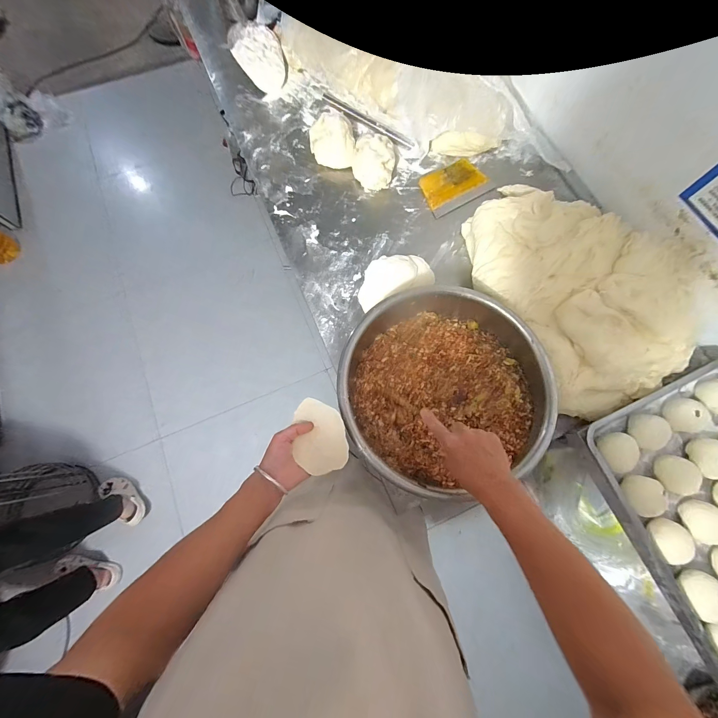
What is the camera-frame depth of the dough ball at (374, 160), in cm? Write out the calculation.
Opposite edges: (374, 134), (374, 192)
Real size parallel to the image plane: about 15.9 cm
Size in pixels = 192 - 134 = 58 px
Focal length: about 310 px
Depth = focal length * real size / size in pixels = 310 * 15.9 / 58 = 85.0 cm
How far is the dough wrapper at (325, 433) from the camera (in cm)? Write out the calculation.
Opposite edges: (315, 399), (315, 476)
Real size parallel to the image plane: about 12.8 cm
Size in pixels = 476 - 399 = 77 px
Depth = focal length * real size / size in pixels = 310 * 12.8 / 77 = 51.5 cm
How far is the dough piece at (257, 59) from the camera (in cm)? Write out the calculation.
Opposite edges: (232, 26), (281, 90)
Real size parallel to the image plane: about 24.4 cm
Size in pixels = sqrt((281 - 232)^2 + (90 - 26)^2) = 81 px
Depth = focal length * real size / size in pixels = 310 * 24.4 / 81 = 93.4 cm
